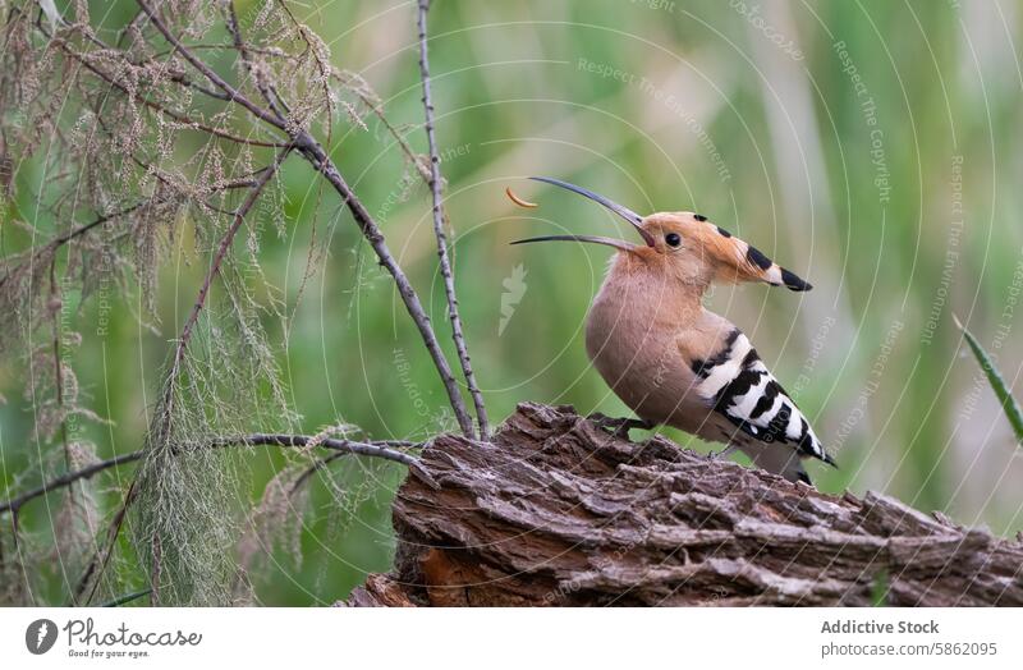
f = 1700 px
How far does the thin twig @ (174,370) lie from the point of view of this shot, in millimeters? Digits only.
779
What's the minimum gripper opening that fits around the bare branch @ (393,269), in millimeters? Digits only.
6
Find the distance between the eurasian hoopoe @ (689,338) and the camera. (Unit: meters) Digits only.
0.838
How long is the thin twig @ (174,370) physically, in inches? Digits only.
9.0
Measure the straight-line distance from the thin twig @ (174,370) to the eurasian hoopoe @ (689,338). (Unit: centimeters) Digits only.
25.0
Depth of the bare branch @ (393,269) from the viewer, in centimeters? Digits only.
79.4
